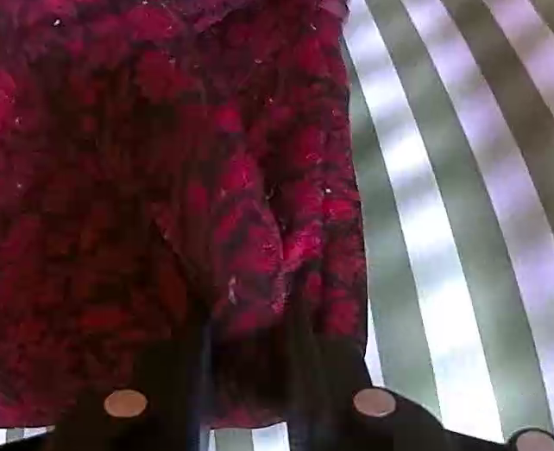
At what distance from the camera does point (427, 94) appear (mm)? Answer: That's 185 mm.
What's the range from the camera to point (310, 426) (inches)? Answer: Close to 3.2 in.
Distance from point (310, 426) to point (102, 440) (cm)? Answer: ~3.2 cm
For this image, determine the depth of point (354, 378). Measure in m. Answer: Maybe 0.091 m.
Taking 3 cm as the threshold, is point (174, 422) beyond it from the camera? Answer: Yes.
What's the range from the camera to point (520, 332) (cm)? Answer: It's roughly 13.6 cm from the lens.
